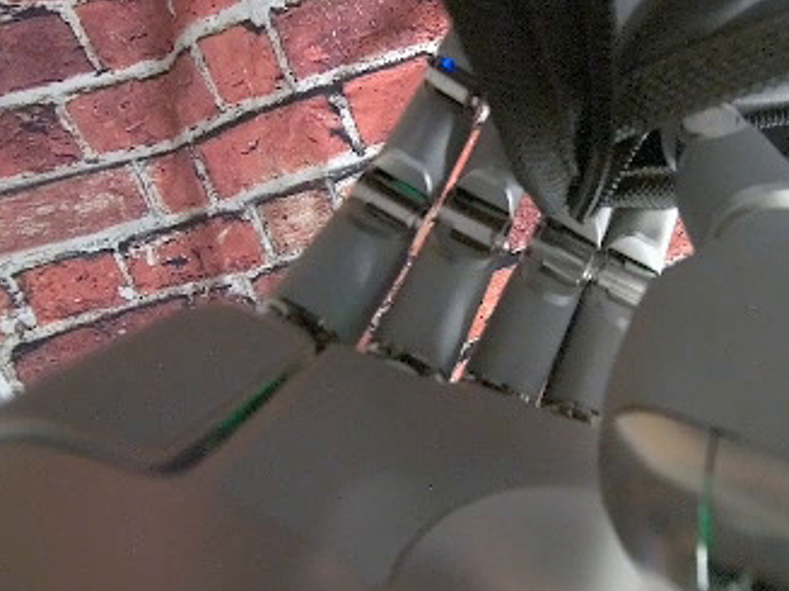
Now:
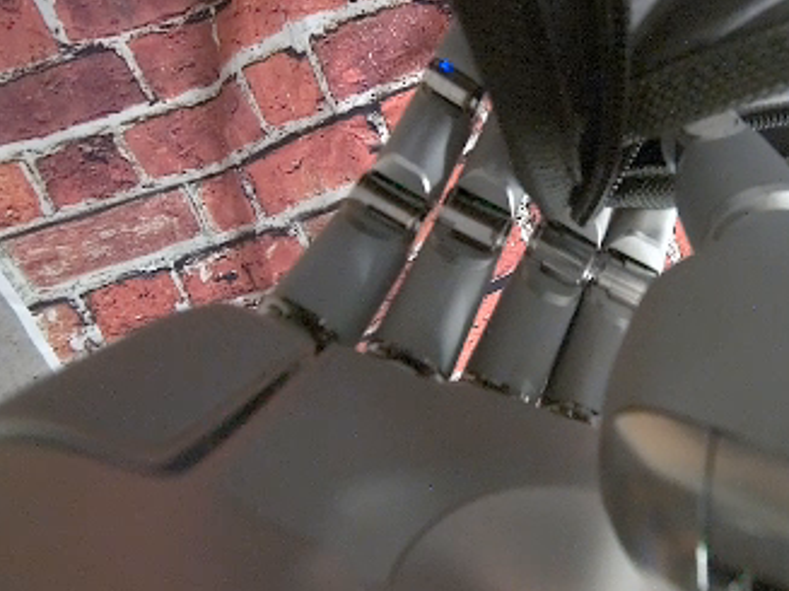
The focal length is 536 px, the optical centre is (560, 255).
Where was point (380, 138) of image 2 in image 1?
[341, 121]
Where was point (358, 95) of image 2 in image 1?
[319, 74]
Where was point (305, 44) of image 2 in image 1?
[264, 18]
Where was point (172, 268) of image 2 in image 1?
[116, 250]
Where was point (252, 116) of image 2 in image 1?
[206, 92]
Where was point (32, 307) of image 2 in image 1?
out of view
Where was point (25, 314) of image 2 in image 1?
out of view
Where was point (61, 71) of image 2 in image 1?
out of view
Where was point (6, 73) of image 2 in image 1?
out of view
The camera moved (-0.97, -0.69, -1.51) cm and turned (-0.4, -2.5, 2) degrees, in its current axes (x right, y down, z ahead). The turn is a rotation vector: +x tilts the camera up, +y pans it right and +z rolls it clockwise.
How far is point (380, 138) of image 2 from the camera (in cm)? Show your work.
Match in image 1: (341, 121)
Lens distortion: small, but non-square pixels can throw off triangulation
Estimated depth: about 50.9 cm
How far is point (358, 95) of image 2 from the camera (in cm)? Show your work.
Match in image 1: (319, 74)
Lens distortion: small, but non-square pixels can throw off triangulation
Estimated depth: about 49.7 cm
